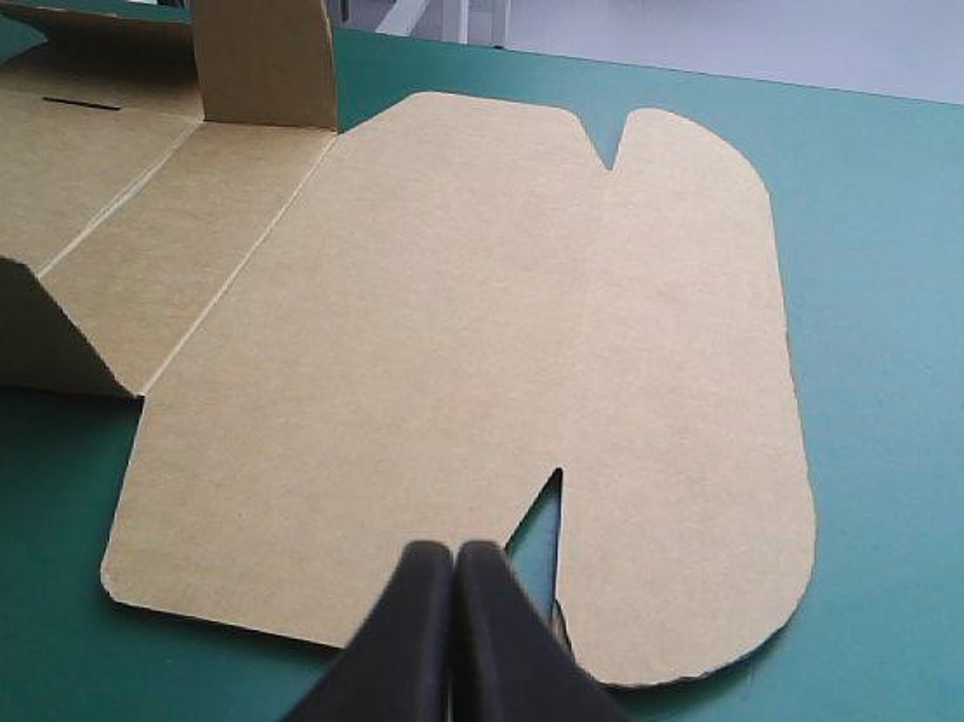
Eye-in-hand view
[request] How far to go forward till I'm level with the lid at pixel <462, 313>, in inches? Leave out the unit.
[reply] 12.3
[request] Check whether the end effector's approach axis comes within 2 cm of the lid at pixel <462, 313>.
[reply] nope
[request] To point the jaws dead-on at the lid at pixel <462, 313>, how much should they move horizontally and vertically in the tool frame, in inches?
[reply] 0.3 right, then 2.0 down
